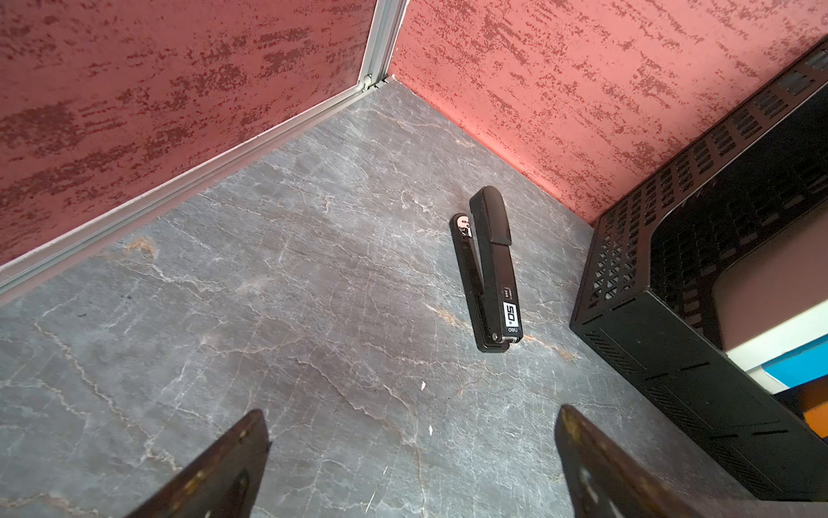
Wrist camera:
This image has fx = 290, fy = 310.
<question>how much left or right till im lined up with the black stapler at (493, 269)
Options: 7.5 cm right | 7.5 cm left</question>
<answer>7.5 cm right</answer>
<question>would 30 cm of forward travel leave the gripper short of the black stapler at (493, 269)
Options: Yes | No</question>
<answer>No</answer>
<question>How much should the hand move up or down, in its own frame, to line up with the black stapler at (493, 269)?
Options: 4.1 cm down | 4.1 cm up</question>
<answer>4.1 cm down</answer>
